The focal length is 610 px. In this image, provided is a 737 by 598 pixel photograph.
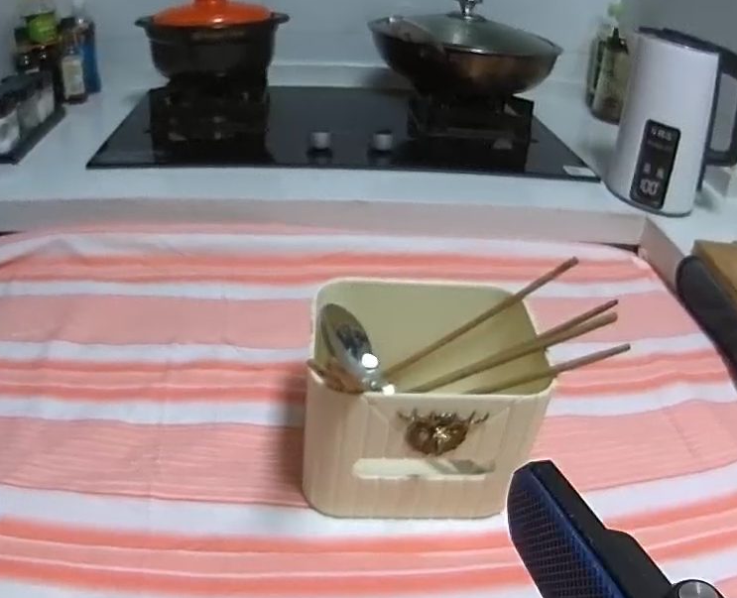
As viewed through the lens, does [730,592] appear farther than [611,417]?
No

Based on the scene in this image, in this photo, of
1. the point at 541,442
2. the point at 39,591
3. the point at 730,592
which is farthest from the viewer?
the point at 541,442

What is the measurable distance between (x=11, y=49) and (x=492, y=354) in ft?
3.38

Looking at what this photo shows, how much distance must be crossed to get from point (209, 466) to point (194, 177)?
44.9 cm

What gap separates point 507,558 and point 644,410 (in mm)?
228

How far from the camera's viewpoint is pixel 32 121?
885 millimetres

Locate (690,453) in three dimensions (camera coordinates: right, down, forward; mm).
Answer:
(303, 139, 498)

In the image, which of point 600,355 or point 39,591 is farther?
point 600,355

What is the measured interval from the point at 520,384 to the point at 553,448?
3.91 inches

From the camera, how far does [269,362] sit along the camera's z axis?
0.56 m

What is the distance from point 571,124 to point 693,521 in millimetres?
856

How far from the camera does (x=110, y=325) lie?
22.98 inches

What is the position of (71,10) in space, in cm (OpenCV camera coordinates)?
(-59.9, -61.6, 107.6)

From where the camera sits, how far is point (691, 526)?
433 mm

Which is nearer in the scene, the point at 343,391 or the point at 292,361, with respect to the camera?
the point at 343,391

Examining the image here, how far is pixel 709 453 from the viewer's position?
0.49m

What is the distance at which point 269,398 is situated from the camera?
1.716ft

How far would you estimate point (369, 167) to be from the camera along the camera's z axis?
0.83 m

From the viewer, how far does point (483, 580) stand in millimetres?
394

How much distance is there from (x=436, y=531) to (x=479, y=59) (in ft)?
2.19

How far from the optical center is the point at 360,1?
1153 mm

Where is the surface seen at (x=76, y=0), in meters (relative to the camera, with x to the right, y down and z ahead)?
(-0.567, -0.614, 1.035)

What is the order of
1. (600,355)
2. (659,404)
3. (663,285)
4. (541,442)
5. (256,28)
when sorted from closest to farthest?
(541,442) < (659,404) < (600,355) < (663,285) < (256,28)
